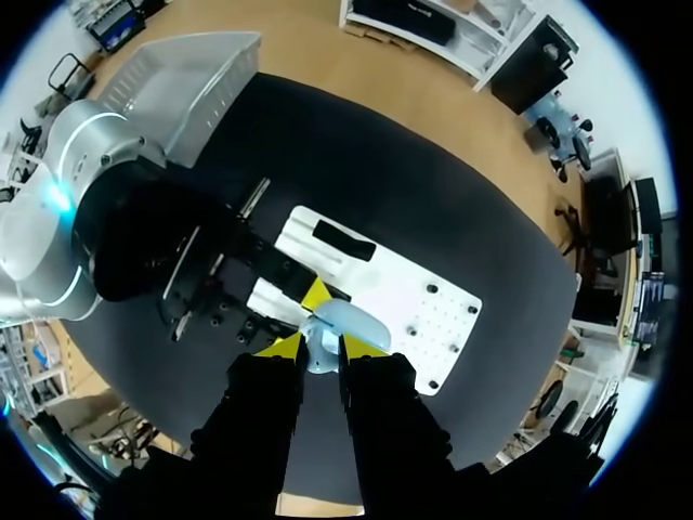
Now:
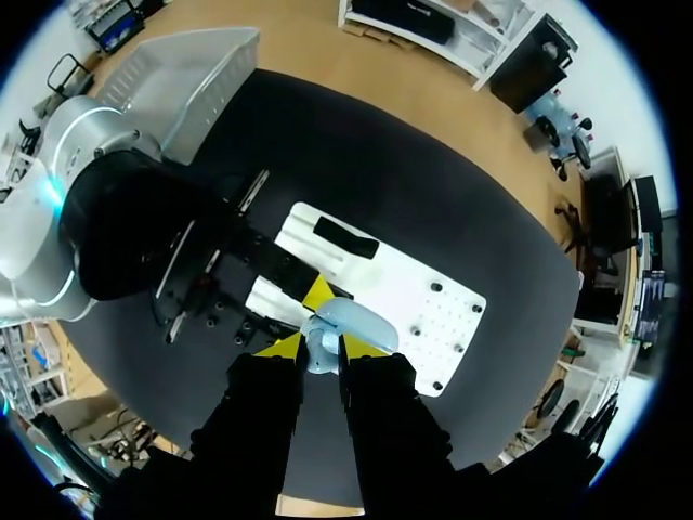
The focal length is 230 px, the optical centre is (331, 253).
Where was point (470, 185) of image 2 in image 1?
[467, 189]
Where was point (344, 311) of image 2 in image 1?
[341, 312]
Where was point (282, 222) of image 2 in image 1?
[282, 225]
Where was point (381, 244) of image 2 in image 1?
[378, 247]
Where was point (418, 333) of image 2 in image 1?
[414, 333]
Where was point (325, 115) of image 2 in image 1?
[325, 120]
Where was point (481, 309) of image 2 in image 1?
[476, 310]
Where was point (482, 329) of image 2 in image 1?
[478, 330]
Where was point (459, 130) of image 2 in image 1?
[459, 132]
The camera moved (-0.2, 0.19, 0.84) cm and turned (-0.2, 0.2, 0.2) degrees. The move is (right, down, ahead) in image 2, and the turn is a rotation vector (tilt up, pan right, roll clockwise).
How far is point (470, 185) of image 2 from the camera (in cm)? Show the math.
Match in image 1: (467, 189)
Lens distortion: too large to triangulate
Depth ≈ 28.2 cm
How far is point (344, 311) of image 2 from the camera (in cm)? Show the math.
Match in image 1: (341, 312)
Lens distortion: small
Corrected for the turn = (341, 312) rotated by (0.2, -0.2, -0.2) degrees = (340, 311)
Disparity in x = 340 - 344 = -4 px, too small to triangulate
Depth ≈ 11.4 cm
